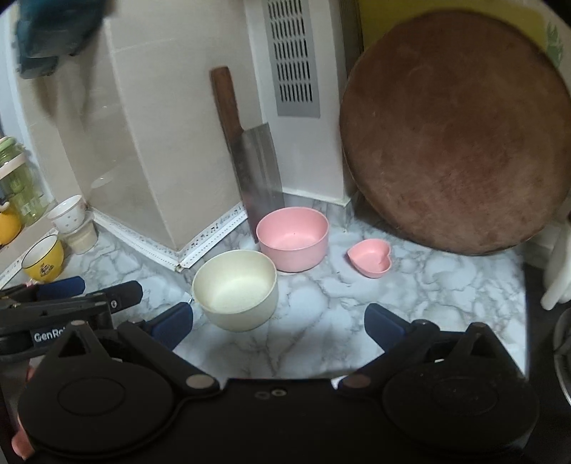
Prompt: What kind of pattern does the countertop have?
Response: Grey and white marble veining

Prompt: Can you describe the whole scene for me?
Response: A kitchen counter with a marble look holds a cream bowl, a pink bowl and a small pink heart-shaped dish. A cleaver with a wooden handle and a big round wooden board lean at the back, and more cups and containers stand on the left. Black gripper parts fill the bottom of the view.

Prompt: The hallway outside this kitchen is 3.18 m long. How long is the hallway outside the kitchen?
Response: 3.18 m

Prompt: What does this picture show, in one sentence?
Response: A black gripper reaches over a kitchen counter where bowls, a heart-shaped dish, a cleaver and a large round wooden board are set out.

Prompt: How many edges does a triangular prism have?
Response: Nine edges

Prompt: Estimate how far from the lens the cleaver near (256, 168) is. I need it in centimetres. Just the number.
Response: 43

